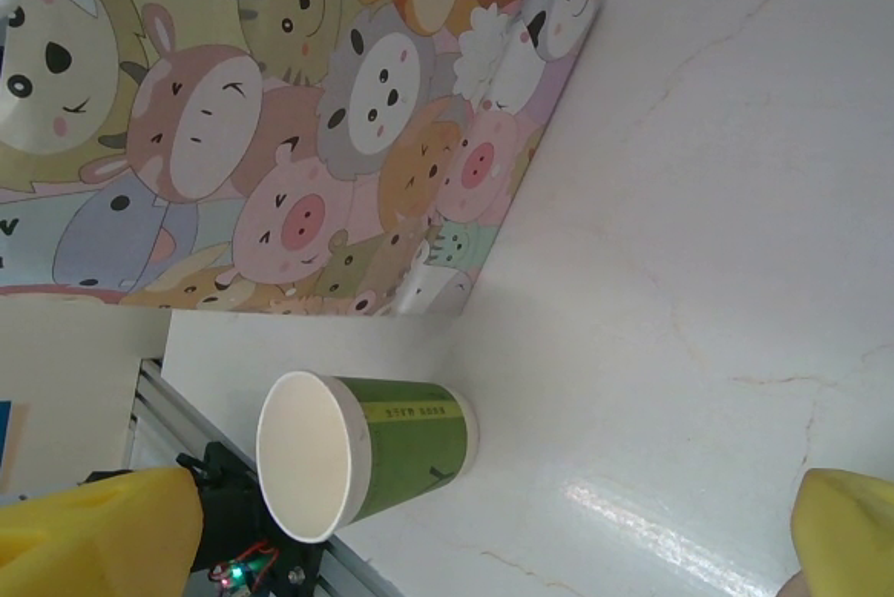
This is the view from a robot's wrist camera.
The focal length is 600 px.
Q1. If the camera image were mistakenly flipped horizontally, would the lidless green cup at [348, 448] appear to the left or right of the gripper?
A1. Right.

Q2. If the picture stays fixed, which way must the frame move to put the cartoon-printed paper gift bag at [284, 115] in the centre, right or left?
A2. Left.

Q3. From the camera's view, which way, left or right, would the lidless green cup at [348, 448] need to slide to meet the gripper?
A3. Right.

